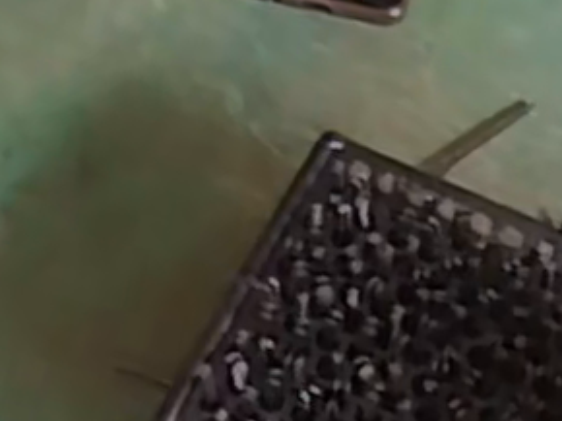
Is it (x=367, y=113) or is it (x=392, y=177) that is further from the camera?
(x=367, y=113)

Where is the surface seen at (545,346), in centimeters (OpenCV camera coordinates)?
(8.7, 4.4, 39.4)

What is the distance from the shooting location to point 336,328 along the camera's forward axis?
39.0 cm

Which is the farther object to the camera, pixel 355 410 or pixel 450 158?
pixel 450 158

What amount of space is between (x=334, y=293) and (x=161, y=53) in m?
0.186

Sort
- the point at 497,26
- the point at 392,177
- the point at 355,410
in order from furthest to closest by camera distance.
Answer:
the point at 497,26 > the point at 392,177 > the point at 355,410

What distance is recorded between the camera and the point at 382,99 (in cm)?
51.4

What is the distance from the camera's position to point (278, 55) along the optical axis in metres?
0.529

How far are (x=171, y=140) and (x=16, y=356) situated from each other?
0.107 m

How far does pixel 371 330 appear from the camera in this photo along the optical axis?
38.8 cm

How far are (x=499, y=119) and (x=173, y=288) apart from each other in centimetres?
15.4

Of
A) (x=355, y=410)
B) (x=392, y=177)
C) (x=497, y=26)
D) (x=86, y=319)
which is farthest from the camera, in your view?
(x=497, y=26)

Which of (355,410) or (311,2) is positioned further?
(311,2)

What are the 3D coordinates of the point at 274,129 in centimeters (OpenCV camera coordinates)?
(-0.3, -3.4, 51.2)

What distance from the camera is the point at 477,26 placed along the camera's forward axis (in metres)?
0.534

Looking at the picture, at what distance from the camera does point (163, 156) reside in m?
0.509

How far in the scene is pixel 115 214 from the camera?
0.501 metres

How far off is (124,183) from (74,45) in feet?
0.244

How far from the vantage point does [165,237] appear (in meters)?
0.493

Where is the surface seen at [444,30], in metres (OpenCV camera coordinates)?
(0.073, -0.080, 0.533)

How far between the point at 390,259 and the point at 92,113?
6.88 inches

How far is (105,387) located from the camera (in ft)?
1.537

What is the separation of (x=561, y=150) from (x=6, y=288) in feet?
0.762
